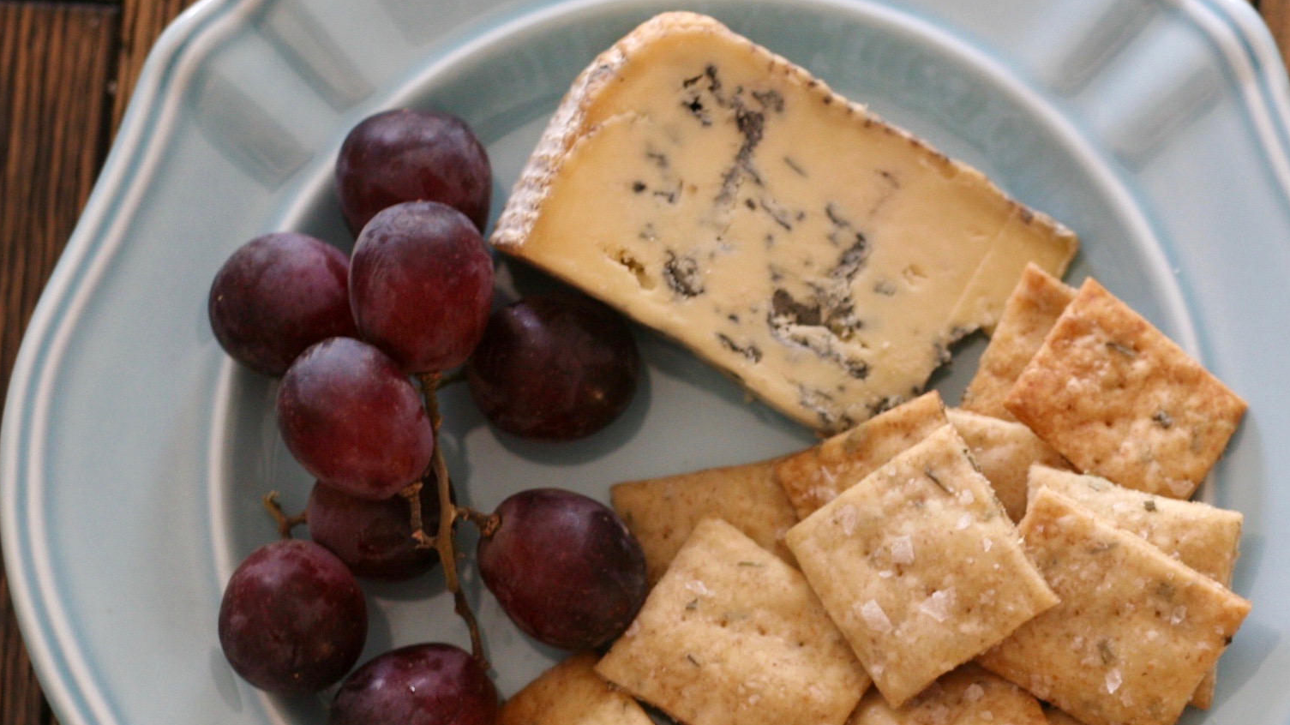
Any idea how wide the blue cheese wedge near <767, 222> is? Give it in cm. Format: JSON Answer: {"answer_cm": 4.7}
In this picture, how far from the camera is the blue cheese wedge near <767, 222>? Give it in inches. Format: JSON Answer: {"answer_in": 12.7}
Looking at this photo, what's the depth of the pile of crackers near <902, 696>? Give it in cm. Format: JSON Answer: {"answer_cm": 31.5}
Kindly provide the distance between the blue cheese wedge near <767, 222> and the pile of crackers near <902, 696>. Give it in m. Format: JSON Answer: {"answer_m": 0.076}
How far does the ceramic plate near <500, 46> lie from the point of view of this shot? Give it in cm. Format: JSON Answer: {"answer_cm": 32.7}
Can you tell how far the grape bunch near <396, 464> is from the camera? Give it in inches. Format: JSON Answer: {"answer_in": 11.7}
